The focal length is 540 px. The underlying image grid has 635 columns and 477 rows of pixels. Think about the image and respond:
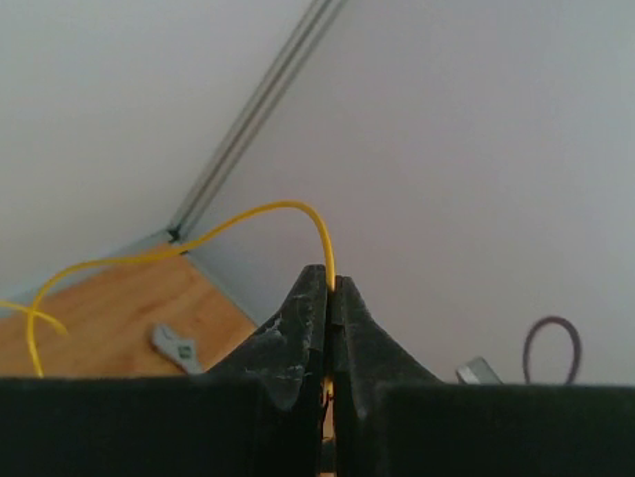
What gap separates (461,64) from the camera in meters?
0.767

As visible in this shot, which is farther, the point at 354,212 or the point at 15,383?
the point at 354,212

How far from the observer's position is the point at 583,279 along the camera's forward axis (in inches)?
31.19

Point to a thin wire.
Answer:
(225,224)

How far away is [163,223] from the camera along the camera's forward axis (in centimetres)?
98.4

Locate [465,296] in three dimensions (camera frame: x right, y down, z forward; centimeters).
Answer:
(23.9, 9.3, 87.1)

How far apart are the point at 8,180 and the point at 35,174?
0.032 metres

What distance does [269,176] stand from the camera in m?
0.943

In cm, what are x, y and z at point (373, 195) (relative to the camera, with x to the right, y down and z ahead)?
(9.1, -7.0, 88.0)

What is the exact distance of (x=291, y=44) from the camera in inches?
32.95

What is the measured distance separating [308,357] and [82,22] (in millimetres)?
476

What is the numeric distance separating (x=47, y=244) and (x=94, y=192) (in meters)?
0.088

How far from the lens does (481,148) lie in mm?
792

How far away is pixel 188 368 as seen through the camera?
2.601 ft

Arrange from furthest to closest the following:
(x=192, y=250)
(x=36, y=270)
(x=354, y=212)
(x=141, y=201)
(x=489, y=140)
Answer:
(x=192, y=250)
(x=354, y=212)
(x=141, y=201)
(x=489, y=140)
(x=36, y=270)

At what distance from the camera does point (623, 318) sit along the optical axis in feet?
2.582

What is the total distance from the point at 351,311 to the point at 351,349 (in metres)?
0.020

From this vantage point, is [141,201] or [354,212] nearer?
[141,201]
